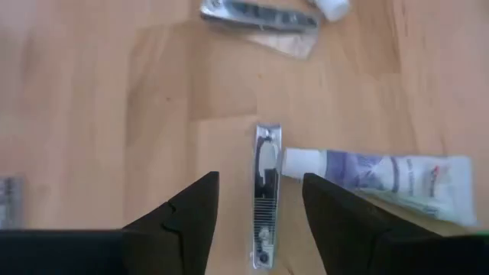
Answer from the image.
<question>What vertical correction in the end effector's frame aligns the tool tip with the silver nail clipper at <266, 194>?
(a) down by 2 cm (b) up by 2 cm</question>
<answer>a</answer>
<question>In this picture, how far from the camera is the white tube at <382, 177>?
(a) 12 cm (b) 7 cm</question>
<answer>a</answer>
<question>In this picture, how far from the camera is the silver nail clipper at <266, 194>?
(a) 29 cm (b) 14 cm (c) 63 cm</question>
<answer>b</answer>
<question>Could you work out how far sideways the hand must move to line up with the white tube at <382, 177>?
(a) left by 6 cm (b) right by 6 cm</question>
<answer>b</answer>
